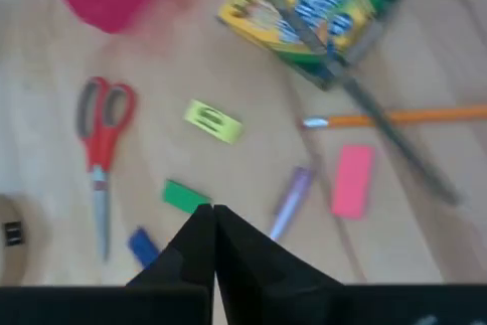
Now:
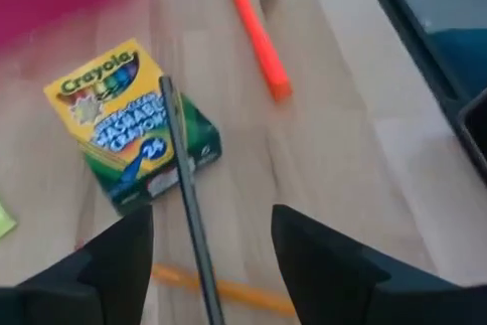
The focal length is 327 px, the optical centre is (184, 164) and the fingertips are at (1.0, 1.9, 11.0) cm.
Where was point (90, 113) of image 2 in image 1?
[267, 18]
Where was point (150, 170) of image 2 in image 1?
[345, 43]
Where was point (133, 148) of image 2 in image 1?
[321, 32]
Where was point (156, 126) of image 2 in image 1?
[335, 4]
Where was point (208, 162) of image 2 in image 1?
[391, 14]
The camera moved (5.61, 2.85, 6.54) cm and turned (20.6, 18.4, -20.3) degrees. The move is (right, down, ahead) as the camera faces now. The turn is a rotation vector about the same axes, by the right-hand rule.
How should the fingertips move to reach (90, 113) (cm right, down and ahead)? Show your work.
In image 1: (267, 18)
Lens distortion: small
With the camera's turn undone = (267, 18) rotated by (-20.6, -18.4, 20.3) degrees = (180, 161)
Shift in x = 180 − 90 = 90 px
Pixels from centre = 180 − 184 = -4 px
Depth = (focal length × move right − pixels from centre × move ahead) / shift = (327 × 5.61 − (-4) × 6.54) / 90 = (1834.47 − (-26.16)) / 90 = 1860.63 / 90 = 20.7 cm
Right of the camera = (x − centre x) × depth / focal length = (90 − 184) × 20.7 / 327 = -6.0 cm
Down from the camera = (y − centre y) × depth / focal length = (113 − 164) × 20.7 / 327 = -3.2 cm
From the fingertips = (right, down, depth) − fingertips = (-6.0, -3.2, 20.7) − (1.0, 1.9, 11.0) = (-7.0, -5.1, 9.7) cm
Between the fingers? no
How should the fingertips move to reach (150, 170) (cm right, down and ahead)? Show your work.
In image 1: (345, 43)
Lens distortion: small
With the camera's turn undone = (345, 43) rotated by (-20.6, -18.4, 20.3) degrees = (234, 207)
Shift in x = 234 − 150 = 84 px
Pixels from centre = 234 − 184 = 50 px
Depth = (focal length × move right − pixels from centre × move ahead) / shift = (327 × 5.61 − 50 × 6.54) / 84 = (1834.47 − 327) / 84 = 1507.47 / 84 = 17.9 cm
Right of the camera = (x − centre x) × depth / focal length = (150 − 184) × 17.9 / 327 = -1.9 cm
Down from the camera = (y − centre y) × depth / focal length = (170 − 164) × 17.9 / 327 = 0.3 cm
From the fingertips = (right, down, depth) − fingertips = (-1.9, 0.3, 17.9) − (1.0, 1.9, 11.0) = (-2.9, -1.6, 6.9) cm
Between the fingers? no
